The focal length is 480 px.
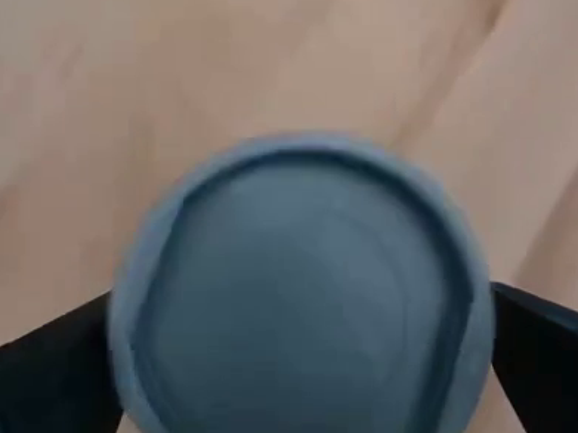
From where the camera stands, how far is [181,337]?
82mm

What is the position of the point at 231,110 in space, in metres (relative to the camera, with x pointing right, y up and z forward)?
(-0.017, 0.031, 0.141)

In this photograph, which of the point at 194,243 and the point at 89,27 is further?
the point at 89,27

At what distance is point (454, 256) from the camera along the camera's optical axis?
88 mm

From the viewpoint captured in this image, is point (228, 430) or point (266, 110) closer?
point (228, 430)

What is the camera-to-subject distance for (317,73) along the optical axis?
146mm

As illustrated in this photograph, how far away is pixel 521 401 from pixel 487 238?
0.194 feet

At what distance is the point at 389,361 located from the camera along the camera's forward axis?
0.083 m

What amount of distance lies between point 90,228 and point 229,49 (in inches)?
2.62

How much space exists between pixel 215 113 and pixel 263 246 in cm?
6.8

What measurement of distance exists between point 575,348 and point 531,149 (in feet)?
0.282

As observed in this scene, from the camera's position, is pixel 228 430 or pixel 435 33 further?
pixel 435 33

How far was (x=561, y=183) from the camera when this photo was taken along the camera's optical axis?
14.8 cm

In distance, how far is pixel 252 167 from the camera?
3.45 inches

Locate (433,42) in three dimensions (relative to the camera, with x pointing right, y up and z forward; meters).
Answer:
(0.045, 0.054, 0.151)

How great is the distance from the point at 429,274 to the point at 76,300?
95 millimetres

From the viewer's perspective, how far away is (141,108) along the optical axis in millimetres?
139

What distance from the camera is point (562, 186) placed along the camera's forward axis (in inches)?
5.82

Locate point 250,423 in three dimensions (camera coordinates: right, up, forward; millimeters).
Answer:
(-6, -35, 80)

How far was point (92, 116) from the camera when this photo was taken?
0.450ft
